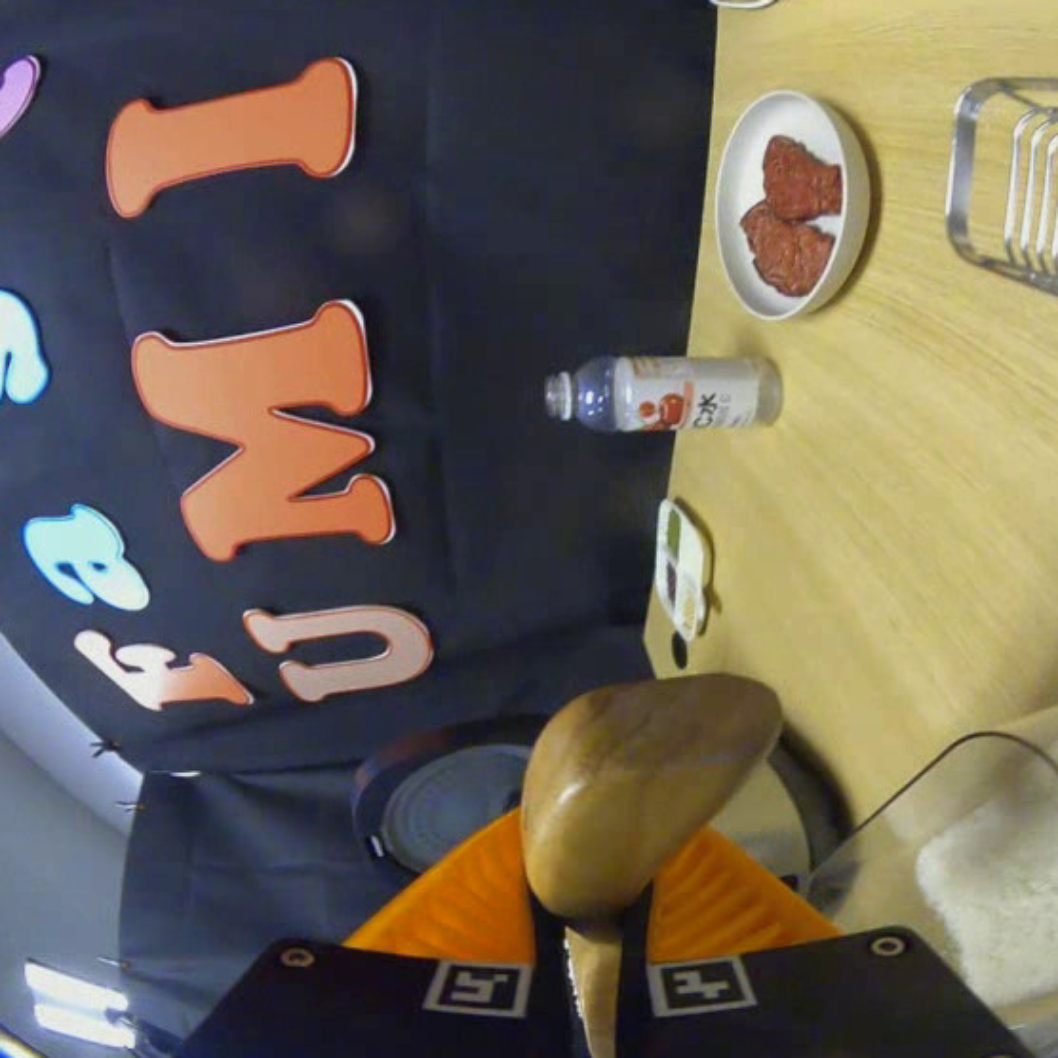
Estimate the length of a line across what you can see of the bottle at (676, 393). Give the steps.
Actual span ≈ 19.2 cm
Edge pixels: (545, 393), (781, 393)
Span in the image = 781 - 545 = 236 px
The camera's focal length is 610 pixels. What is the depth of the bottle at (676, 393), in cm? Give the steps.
Depth = focal length × actual span / span in the image = 610 × 19.2 / 236 = 49.6 cm
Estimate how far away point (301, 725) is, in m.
1.13
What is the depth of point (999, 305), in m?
0.24
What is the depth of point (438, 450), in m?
0.75
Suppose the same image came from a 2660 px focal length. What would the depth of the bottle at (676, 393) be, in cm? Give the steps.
Depth = focal length × actual span / span in the image = 2660 × 19.2 / 236 = 216.4 cm
